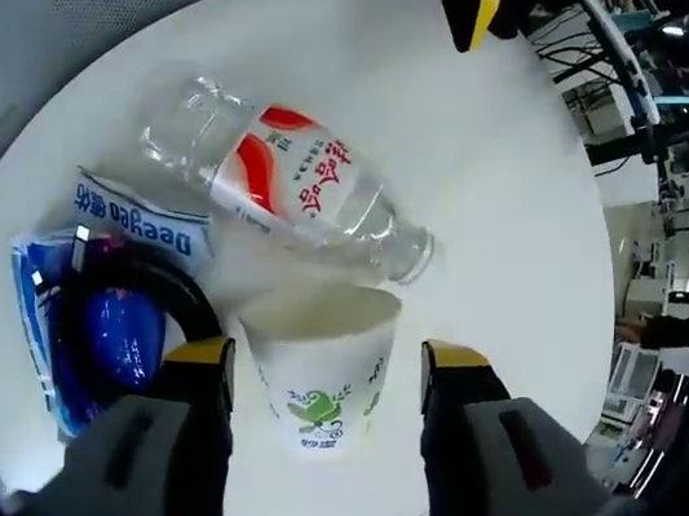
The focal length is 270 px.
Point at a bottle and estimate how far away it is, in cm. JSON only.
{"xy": [269, 166], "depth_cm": 9.8}
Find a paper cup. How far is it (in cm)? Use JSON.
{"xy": [318, 338], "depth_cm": 8.8}
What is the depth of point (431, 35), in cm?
19.2
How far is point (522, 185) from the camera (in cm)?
20.2
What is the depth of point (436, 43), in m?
0.192
